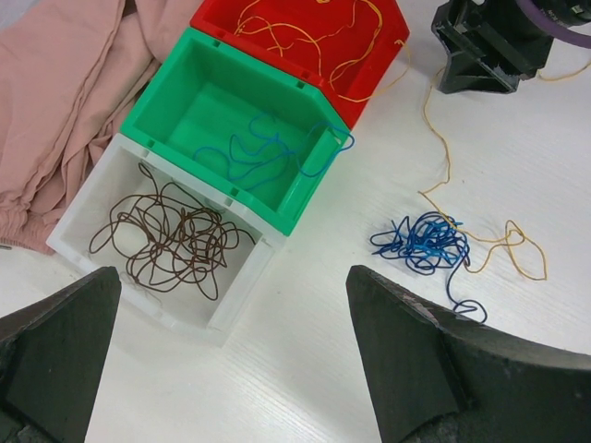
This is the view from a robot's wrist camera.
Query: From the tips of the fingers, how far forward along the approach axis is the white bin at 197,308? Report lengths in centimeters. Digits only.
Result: 10.6
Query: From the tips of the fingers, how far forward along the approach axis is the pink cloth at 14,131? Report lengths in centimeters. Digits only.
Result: 23.8
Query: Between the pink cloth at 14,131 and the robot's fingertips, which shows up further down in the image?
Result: the robot's fingertips
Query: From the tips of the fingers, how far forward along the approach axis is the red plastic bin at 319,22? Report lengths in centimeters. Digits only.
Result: 36.3
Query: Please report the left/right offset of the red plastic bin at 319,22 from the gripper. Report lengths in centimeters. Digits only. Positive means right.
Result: +9.4
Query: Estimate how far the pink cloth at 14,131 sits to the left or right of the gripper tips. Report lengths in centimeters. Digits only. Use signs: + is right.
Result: -21.6
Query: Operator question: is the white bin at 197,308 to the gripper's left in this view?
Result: yes
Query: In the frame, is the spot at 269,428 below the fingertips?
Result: yes
